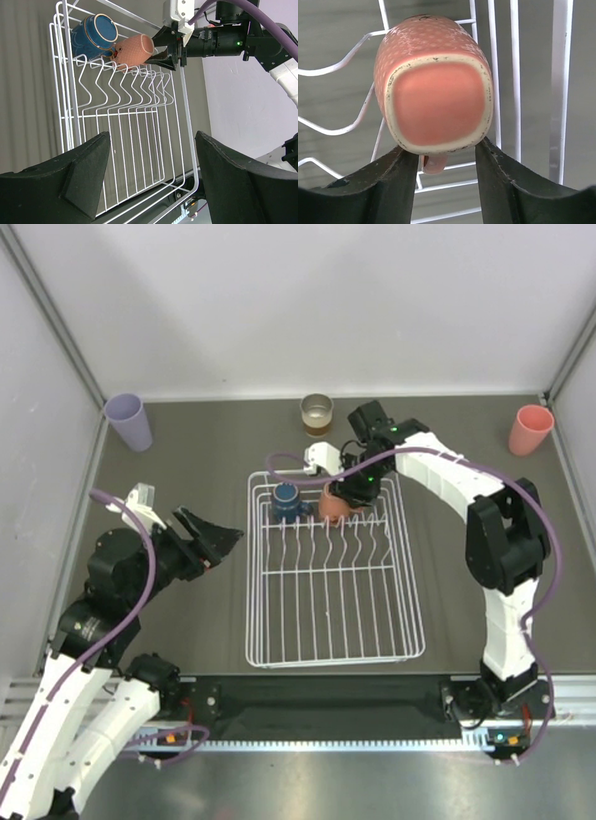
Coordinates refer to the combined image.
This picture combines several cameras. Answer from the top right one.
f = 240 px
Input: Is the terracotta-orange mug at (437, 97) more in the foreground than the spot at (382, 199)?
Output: No
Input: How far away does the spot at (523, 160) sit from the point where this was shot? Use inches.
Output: About 9.7 in
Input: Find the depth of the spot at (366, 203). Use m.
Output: About 0.060 m
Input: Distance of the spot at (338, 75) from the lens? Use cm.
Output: About 19.6 cm
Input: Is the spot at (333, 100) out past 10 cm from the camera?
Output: Yes
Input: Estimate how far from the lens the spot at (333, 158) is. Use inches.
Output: About 8.8 in
